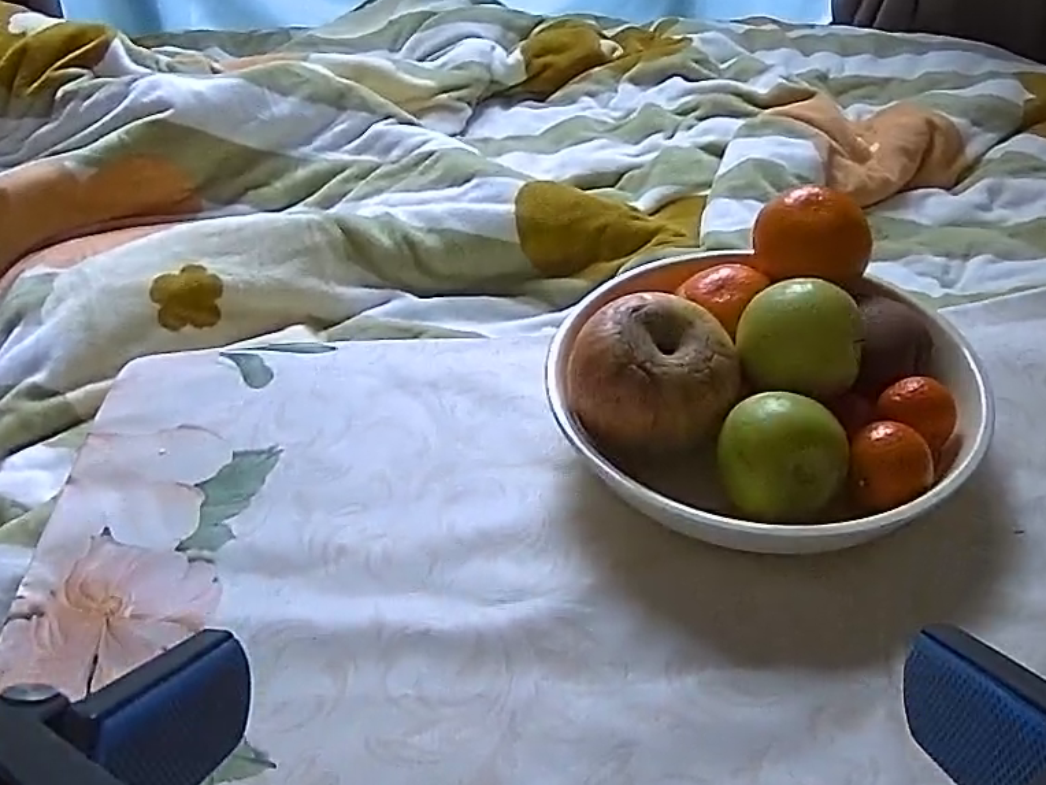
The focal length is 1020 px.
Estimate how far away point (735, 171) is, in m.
0.90
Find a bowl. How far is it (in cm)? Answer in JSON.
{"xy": [640, 484], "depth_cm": 37.9}
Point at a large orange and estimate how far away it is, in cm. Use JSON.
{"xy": [815, 230], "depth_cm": 45.1}
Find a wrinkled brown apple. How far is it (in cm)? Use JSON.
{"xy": [655, 378], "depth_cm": 38.9}
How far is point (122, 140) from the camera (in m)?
0.91
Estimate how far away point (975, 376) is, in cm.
42.8
